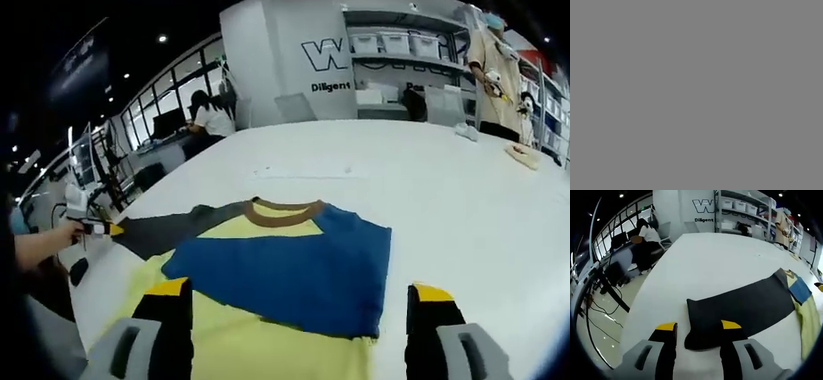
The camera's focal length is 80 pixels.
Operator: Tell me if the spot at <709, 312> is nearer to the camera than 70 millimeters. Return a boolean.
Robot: False
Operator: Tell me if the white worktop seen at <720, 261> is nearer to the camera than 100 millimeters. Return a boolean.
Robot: False
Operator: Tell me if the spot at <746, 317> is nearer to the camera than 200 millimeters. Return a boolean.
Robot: True
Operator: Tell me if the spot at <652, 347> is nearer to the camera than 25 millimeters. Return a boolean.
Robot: False
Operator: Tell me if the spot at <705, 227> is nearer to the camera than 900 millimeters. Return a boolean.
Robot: False
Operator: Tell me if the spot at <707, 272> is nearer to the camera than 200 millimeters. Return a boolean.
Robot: False
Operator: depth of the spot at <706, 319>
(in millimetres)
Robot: 133 millimeters.
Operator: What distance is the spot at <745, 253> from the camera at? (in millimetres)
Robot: 345 millimeters.
